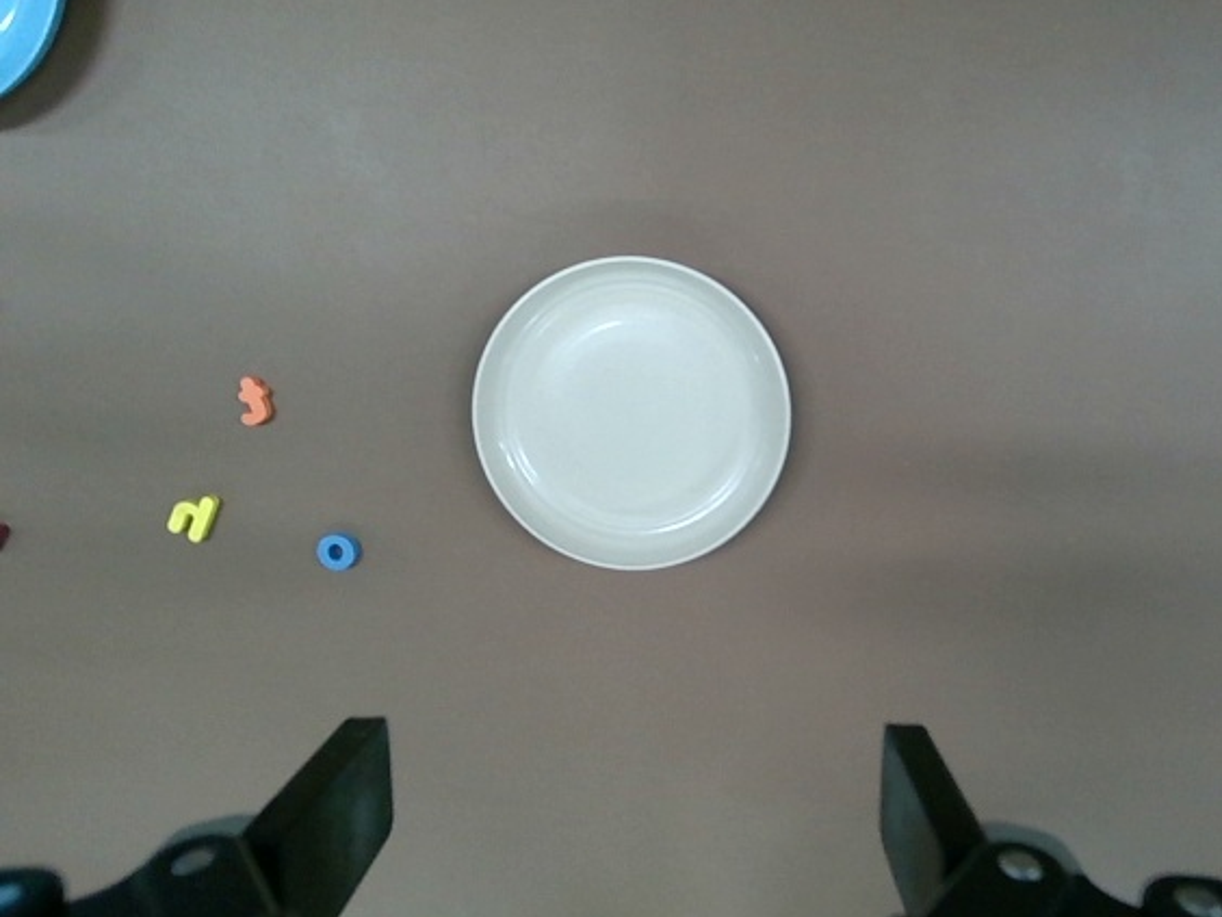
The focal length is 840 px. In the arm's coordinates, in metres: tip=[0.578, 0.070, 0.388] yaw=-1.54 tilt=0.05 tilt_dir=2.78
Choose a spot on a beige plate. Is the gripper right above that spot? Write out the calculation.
Beige plate: pixel (631, 412)
Spot straight below the gripper: (688, 430)
Error right in the picture ≈ -0.037 m
Error up in the picture ≈ 0.012 m
Picture right, in the arm's axes = (cos(yaw), sin(yaw)) = (cos(-1.54), sin(-1.54)) = (0.031, -1.000)
Picture up, in the arm's axes = (-sin(yaw), cos(yaw)) = (1.000, 0.031)
Move = error right × picture right + error up × picture up = -0.037 × (0.031, -1.000) + 0.012 × (1.000, 0.031) = (0.011, 0.037) m
Goal = tip + move = (0.578, 0.070) + (0.011, 0.037) = (0.589, 0.107) m
Length of the move = √(0.011² + 0.037²) = 0.039 m
Lined up (within 0.02 m)? 0.039 ≥ 0.02, so no
